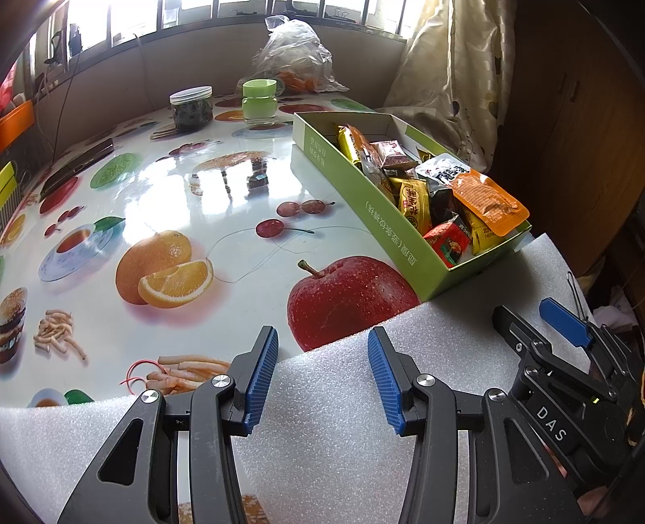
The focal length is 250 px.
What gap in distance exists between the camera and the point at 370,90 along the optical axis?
621 mm

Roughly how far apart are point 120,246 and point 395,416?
21.5 cm

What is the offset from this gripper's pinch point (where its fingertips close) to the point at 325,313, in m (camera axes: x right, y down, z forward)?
(0.003, -0.010, 0.011)

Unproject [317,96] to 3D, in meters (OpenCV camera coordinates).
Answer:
(-0.007, -0.389, 0.453)

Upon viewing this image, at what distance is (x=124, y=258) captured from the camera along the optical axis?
0.146 meters

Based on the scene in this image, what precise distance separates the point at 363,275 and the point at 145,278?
0.488ft

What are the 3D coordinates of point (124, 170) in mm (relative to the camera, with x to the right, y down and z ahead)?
(-249, -127, 223)

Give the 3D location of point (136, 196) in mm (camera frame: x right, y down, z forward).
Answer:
(-186, -75, 191)

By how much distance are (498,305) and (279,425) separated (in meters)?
0.167

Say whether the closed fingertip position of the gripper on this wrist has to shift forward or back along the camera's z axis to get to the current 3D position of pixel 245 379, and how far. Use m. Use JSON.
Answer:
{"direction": "back", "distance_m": 0.054}

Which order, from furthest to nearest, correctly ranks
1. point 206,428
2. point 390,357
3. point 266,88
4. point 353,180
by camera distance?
point 266,88, point 353,180, point 390,357, point 206,428

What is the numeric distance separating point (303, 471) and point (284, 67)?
60.9cm

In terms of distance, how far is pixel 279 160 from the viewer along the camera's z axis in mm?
242

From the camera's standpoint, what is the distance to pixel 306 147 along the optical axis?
0.240 m

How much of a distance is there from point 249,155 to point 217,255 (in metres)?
0.148

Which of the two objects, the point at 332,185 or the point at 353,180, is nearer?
the point at 353,180

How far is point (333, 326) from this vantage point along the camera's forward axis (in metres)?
0.137

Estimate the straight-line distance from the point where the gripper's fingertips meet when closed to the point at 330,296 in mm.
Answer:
27

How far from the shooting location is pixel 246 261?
157 mm

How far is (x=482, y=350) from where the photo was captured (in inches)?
4.98

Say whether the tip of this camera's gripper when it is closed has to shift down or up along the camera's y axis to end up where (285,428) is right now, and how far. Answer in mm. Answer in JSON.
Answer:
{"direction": "down", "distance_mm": 37}

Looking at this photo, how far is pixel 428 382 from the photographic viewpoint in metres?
0.074

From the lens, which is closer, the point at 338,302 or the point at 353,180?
the point at 338,302

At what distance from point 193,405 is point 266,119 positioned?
14.60 inches

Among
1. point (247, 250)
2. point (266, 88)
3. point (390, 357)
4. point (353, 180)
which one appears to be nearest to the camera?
point (390, 357)

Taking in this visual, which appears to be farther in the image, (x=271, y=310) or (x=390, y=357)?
(x=271, y=310)

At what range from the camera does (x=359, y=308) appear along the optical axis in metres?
0.145
